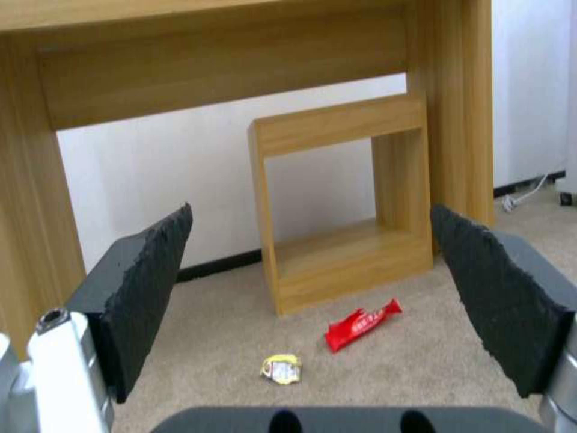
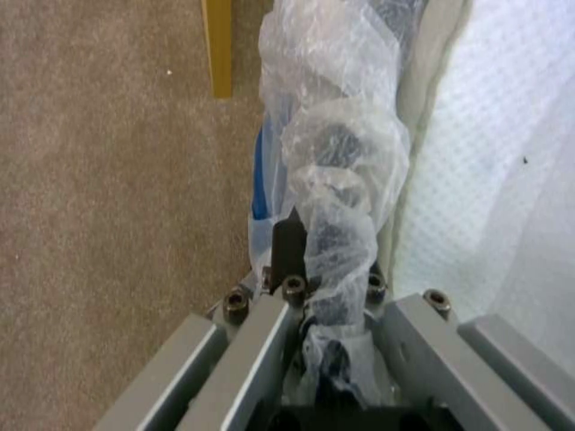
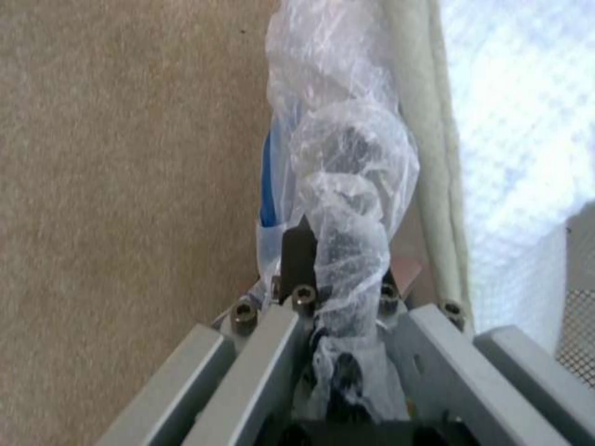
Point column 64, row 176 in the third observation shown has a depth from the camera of 0.295 meters.
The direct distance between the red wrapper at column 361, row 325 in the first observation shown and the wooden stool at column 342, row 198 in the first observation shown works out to 0.760 meters.
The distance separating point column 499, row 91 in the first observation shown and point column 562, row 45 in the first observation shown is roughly 0.436 meters.
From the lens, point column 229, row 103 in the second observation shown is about 0.415 meters away.
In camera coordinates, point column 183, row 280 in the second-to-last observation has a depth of 0.359 meters.
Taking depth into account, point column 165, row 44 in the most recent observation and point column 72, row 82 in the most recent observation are 0.097 meters apart.
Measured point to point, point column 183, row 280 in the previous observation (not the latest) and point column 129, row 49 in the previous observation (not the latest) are 0.257 meters apart.
